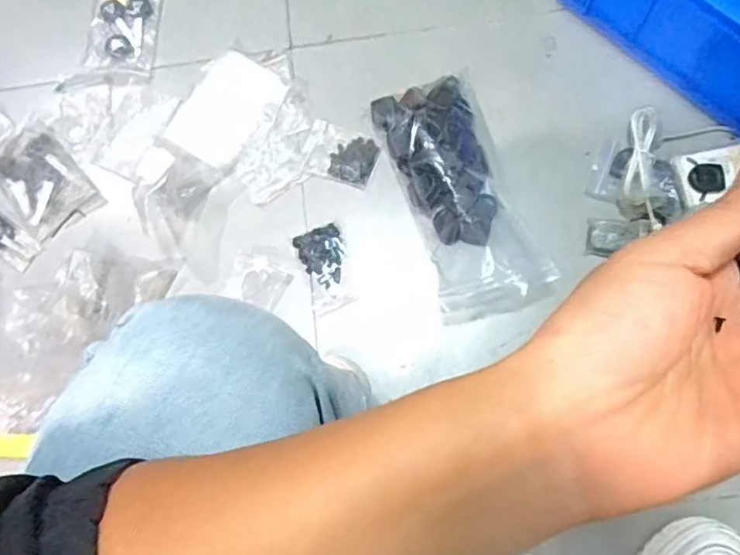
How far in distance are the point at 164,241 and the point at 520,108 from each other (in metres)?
0.461

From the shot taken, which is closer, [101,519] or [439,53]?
[101,519]

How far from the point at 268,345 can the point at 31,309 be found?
578 mm

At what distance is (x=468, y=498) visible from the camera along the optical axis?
15.6 cm

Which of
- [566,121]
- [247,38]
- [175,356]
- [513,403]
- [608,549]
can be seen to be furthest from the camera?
[247,38]

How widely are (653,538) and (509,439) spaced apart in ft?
1.787

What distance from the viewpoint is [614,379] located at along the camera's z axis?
0.504 feet

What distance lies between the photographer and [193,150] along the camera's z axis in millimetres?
729

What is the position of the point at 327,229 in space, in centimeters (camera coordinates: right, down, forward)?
(-5.1, -5.8, 69.2)

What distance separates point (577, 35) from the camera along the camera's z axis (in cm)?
70.7

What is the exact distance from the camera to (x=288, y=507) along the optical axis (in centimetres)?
16.2

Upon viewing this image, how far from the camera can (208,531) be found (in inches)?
6.45

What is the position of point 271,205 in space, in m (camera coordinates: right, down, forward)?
(-0.119, -0.088, 0.701)

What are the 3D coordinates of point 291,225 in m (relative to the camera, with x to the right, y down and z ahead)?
(-0.094, -0.063, 0.693)

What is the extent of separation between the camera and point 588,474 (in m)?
0.155

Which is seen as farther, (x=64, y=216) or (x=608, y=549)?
(x=64, y=216)

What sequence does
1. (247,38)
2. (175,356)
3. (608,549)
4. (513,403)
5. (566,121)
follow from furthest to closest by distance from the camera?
1. (247,38)
2. (566,121)
3. (608,549)
4. (175,356)
5. (513,403)

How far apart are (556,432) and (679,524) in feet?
1.779

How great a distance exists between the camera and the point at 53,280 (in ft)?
2.285

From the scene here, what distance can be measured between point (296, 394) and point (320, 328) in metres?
0.435

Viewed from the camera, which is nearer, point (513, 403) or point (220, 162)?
point (513, 403)

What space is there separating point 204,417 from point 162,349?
32mm

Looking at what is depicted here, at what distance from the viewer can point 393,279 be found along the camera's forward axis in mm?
679
